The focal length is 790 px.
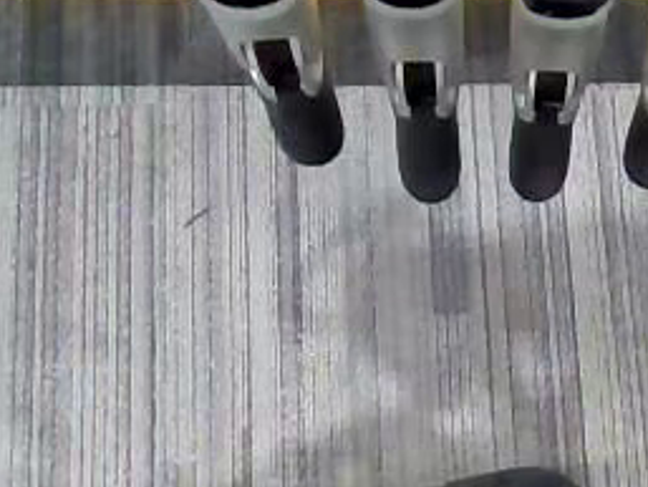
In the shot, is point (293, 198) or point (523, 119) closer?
point (523, 119)

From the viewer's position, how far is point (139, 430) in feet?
1.897

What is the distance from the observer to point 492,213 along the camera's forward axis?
0.582 m

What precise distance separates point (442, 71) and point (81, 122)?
52.8 centimetres

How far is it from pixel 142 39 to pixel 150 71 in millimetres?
27

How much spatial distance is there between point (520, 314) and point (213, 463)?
0.243 m

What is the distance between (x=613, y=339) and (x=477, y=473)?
0.456 feet

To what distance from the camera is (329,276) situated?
1.932 feet

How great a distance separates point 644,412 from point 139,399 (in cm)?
36.1

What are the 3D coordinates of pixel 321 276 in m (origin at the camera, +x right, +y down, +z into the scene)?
(-0.001, 0.025, 0.590)

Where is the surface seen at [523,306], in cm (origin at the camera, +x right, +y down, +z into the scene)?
(14.4, 4.4, 55.7)

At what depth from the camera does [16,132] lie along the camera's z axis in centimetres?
65.9

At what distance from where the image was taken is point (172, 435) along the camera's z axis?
1.879 ft

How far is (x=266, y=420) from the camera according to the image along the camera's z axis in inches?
22.23

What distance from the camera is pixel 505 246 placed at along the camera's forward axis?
57.3 centimetres

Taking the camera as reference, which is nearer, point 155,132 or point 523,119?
point 523,119

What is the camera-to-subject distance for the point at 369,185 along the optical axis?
1.984ft

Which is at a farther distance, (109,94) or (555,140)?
(109,94)

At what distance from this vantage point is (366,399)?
0.556 metres

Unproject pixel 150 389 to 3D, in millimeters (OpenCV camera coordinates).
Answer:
(-122, 106, 586)

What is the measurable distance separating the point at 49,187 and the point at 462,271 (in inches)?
12.20
